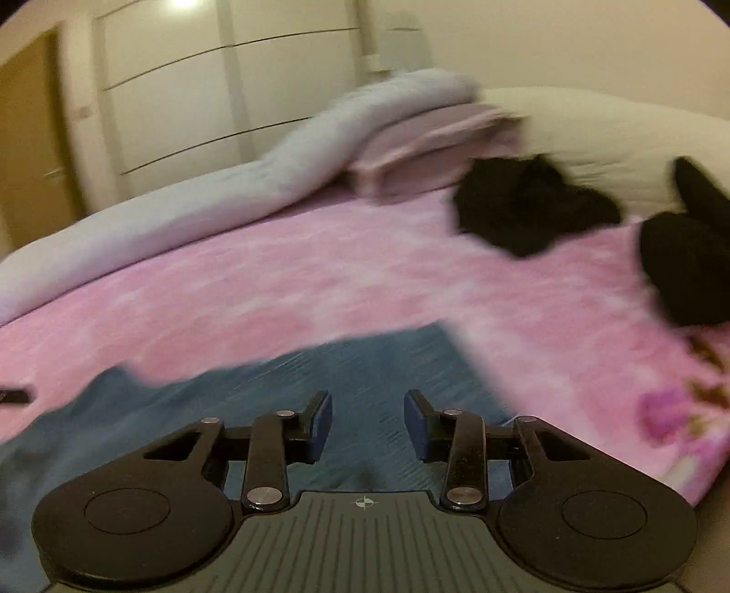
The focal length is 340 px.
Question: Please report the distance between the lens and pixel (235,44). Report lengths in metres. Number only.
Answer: 1.61

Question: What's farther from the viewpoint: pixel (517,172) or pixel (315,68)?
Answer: pixel (315,68)

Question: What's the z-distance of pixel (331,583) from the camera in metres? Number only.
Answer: 0.04

